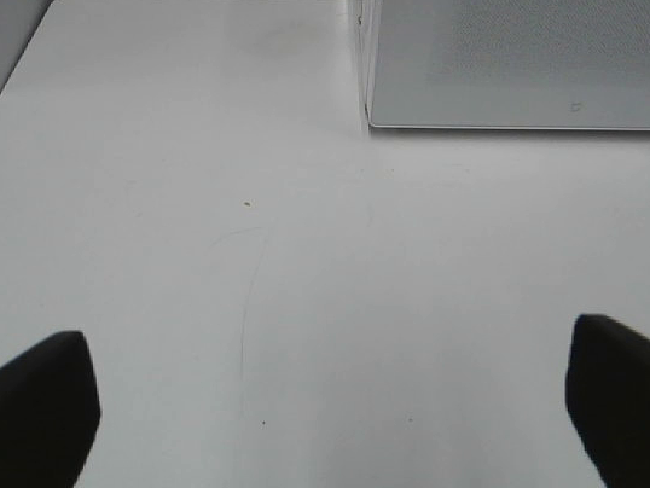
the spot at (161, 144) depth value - 22 inches
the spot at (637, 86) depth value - 20 inches
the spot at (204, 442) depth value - 14 inches
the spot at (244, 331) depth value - 16 inches
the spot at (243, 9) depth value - 28 inches
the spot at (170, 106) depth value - 23 inches
